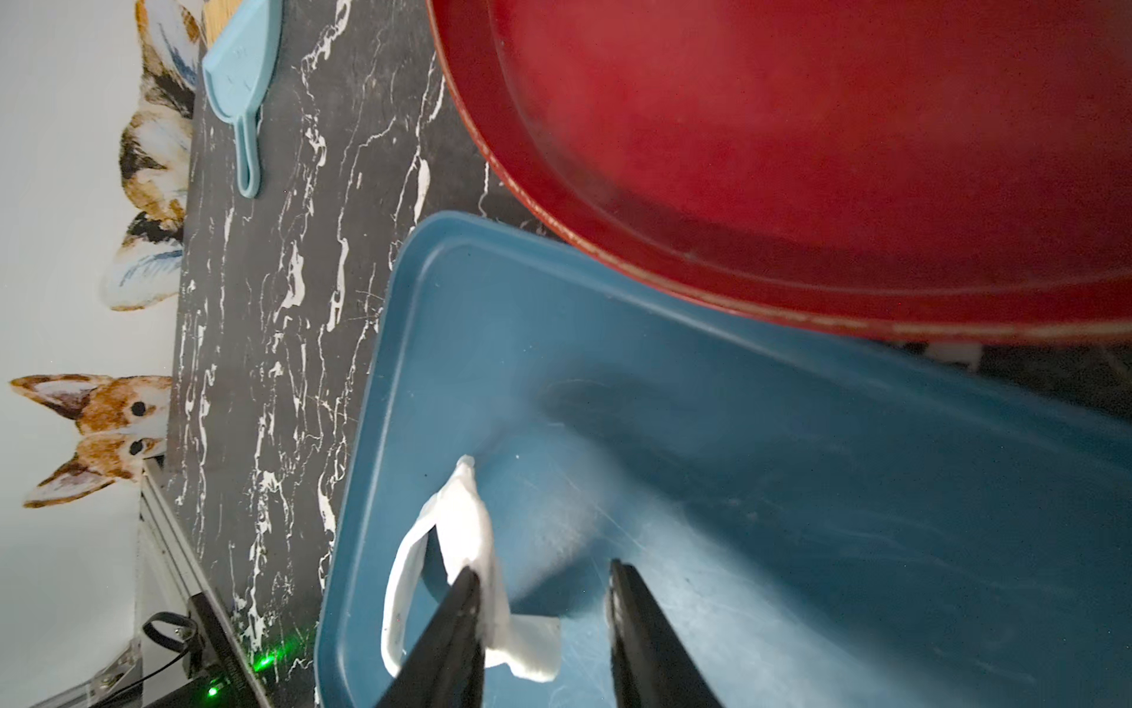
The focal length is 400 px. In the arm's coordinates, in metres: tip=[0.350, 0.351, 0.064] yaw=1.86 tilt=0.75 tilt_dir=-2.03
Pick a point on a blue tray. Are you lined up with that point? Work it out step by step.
Blue tray: at (866, 517)
Going straight down, the gripper lands at: (625, 525)
Offset right in the picture ≈ 0.063 m
Offset up in the picture ≈ 0.016 m
Picture right, in the arm's axes = (cos(yaw), sin(yaw)) = (cos(1.86), sin(1.86)) = (-0.285, 0.958)
Picture up, in the arm's axes = (-sin(yaw), cos(yaw)) = (-0.958, -0.285)
Move = offset right · picture right + offset up · picture up = 0.063 · (-0.285, 0.958) + 0.016 · (-0.958, -0.285) = (-0.033, 0.056) m
New position = tip + move = (0.350, 0.351) + (-0.033, 0.056) = (0.317, 0.407) m
Distance to move = √((-0.033)² + 0.056²) = 0.065 m
Lined up (within 0.02 m)? 0.065 ≥ 0.02, so no
